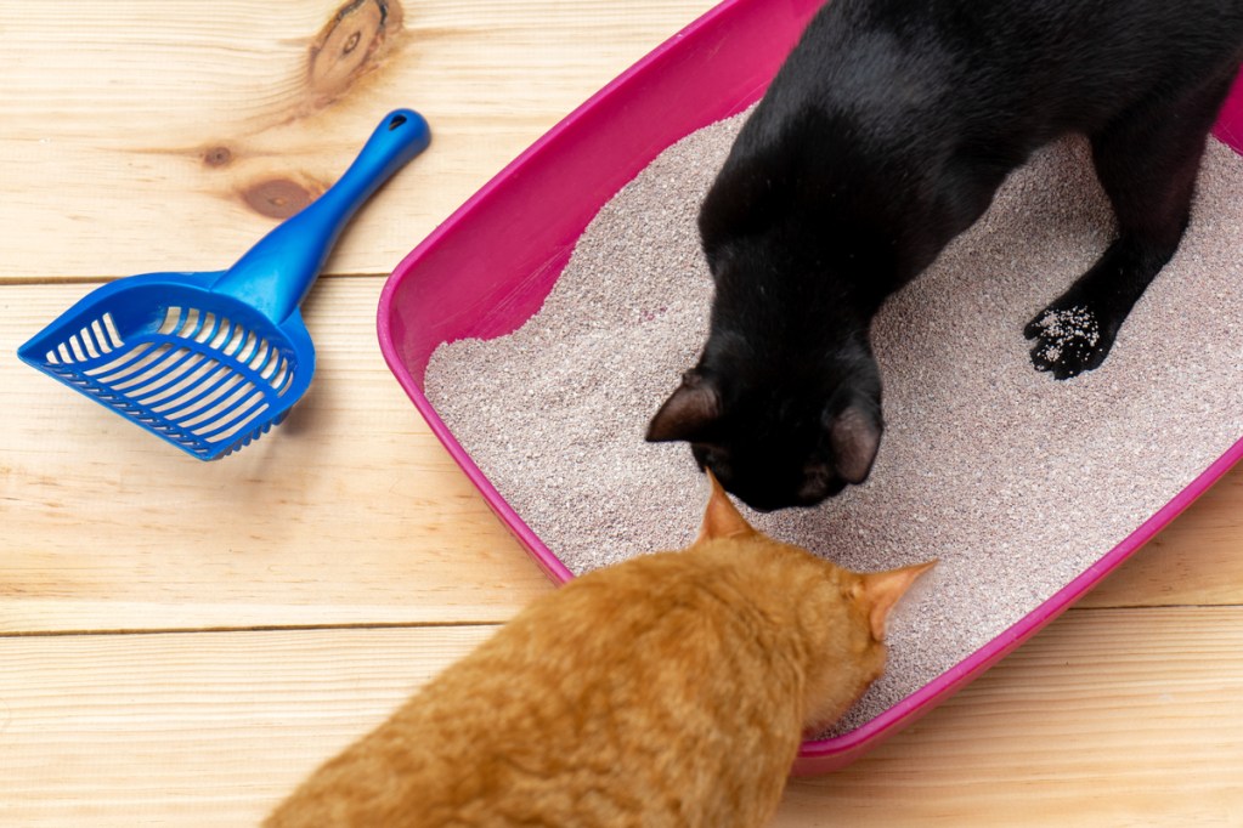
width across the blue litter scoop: 0.10 m.
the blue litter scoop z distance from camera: 1.03 m.
